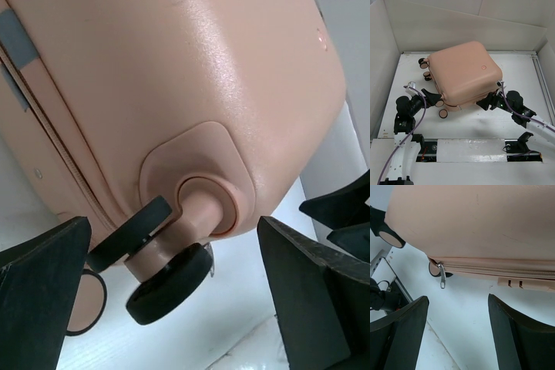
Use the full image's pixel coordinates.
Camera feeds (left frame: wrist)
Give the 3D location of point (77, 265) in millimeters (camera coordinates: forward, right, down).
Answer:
(132, -47, 36)

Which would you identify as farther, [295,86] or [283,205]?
[283,205]

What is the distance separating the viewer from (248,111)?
178 millimetres

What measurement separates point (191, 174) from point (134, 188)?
0.043 m

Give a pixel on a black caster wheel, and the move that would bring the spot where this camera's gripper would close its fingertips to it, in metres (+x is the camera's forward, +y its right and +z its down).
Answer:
(167, 281), offset (-0.003, -0.003, 0.029)

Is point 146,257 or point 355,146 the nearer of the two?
point 146,257

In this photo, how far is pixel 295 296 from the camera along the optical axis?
0.332 feet

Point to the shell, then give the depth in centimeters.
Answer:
[191, 84], 16.6 centimeters

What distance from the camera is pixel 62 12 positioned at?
164 millimetres

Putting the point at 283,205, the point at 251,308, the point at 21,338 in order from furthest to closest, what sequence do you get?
the point at 283,205
the point at 251,308
the point at 21,338

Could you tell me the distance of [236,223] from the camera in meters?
0.179

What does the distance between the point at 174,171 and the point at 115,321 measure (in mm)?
222

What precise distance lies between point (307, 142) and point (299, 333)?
16.2 cm

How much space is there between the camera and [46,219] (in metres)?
0.299

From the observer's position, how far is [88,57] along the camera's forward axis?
170 millimetres

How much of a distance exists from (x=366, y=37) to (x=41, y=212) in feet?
2.871

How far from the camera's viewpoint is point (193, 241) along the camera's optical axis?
165mm

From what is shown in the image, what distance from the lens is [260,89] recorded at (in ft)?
0.625

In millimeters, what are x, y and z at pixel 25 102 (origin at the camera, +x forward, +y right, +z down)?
(202, -108, -56)
